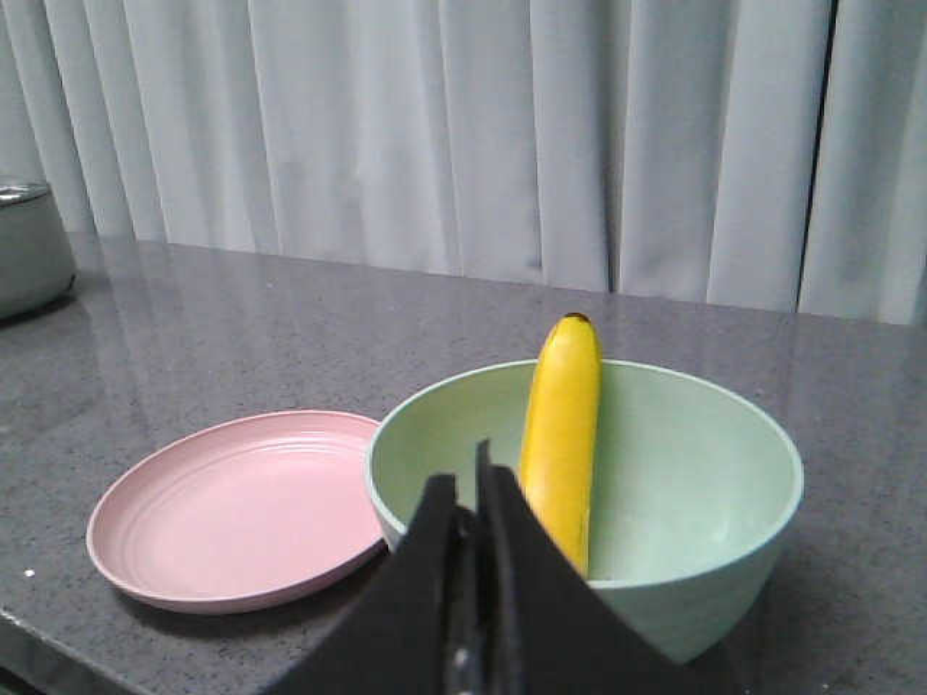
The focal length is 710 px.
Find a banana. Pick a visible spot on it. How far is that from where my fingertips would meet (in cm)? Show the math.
Where the fingertips would meet: at (477, 526), depth ≈ 11.7 cm
Banana: at (558, 442), depth ≈ 37.9 cm
Ahead = object depth - fingertip depth = 37.9 - 11.7 = 26.2 cm
Right of the fingertips ≈ 5.0 cm
Down from the fingertips ≈ 2.7 cm
Distance = sqrt(ahead^2 + right^2 + down^2) = sqrt(26.2^2 + 5.0^2 + 2.7^2) = 26.8 cm
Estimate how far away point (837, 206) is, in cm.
69.5
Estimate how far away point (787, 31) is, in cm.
65.8
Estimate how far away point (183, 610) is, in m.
0.367
